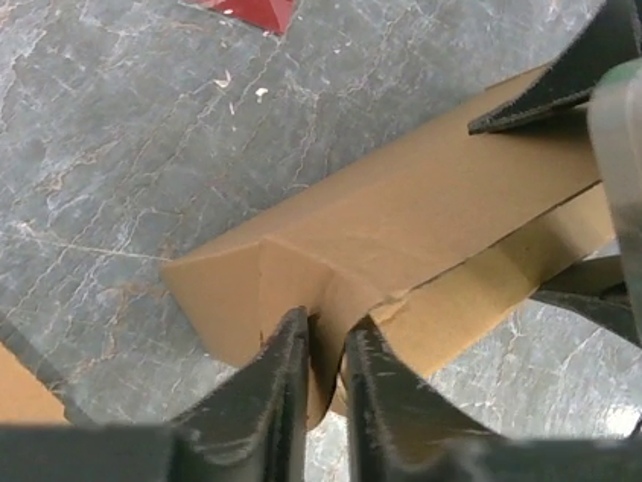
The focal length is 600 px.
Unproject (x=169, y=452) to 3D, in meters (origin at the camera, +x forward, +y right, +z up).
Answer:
(0.033, -0.008, -0.012)

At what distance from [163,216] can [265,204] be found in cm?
6.1

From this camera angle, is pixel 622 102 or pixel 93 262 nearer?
pixel 622 102

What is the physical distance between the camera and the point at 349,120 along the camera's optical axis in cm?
39.9

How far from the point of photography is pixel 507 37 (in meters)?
0.458

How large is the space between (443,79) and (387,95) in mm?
49

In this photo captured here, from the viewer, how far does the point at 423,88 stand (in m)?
0.423

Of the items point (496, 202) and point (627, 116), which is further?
point (496, 202)

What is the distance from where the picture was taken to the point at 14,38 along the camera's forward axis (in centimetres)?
34.2

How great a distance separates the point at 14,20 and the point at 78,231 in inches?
5.07

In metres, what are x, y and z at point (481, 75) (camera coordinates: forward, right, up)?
(0.442, 0.120, 0.124)

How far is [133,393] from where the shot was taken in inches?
12.73

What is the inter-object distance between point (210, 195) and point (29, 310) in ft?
0.383

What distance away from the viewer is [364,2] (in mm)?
422

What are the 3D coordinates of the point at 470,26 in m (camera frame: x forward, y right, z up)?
(0.449, 0.113, 0.162)

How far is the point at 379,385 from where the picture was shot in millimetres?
95

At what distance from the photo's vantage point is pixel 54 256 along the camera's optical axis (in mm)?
325

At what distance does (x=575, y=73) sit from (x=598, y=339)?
0.328m

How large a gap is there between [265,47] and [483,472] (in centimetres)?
38.7

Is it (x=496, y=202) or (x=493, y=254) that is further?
(x=493, y=254)

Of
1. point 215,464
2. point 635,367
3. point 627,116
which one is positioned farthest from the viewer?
point 635,367

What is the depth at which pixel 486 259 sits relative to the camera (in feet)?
0.642

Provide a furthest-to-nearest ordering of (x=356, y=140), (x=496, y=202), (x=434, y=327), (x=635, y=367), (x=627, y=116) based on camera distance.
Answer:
(x=635, y=367) > (x=356, y=140) > (x=434, y=327) > (x=496, y=202) > (x=627, y=116)
